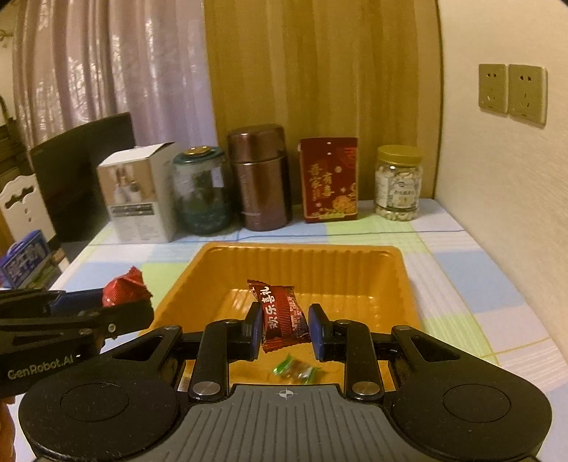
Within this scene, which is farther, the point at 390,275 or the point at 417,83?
the point at 417,83

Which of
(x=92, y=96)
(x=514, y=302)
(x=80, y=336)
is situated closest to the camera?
(x=80, y=336)

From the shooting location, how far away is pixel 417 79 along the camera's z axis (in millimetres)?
467

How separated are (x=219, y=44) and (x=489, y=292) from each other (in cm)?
64.7

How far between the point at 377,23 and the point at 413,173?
326 millimetres

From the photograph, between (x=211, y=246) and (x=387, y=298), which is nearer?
(x=387, y=298)

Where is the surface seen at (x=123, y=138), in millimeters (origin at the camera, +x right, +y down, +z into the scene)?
(-548, -323, 780)

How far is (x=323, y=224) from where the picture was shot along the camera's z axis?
0.53 m

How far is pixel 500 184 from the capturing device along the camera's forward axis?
0.35 m

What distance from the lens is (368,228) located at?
1.639 feet

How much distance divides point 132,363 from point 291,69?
549 mm

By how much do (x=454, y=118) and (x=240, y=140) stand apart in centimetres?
44.3

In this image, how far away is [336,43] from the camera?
44.3cm

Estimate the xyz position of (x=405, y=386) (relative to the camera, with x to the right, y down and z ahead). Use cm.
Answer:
(2.9, 3.7, 5.3)

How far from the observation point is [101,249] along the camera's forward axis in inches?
20.16

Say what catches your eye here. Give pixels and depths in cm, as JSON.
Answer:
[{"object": "dark red candy packet", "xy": [281, 315], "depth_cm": 13.3}, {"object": "green-wrapped candy", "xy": [295, 369], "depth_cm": 24.6}]

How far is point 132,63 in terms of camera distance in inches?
44.39

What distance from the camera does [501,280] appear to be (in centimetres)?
32.5
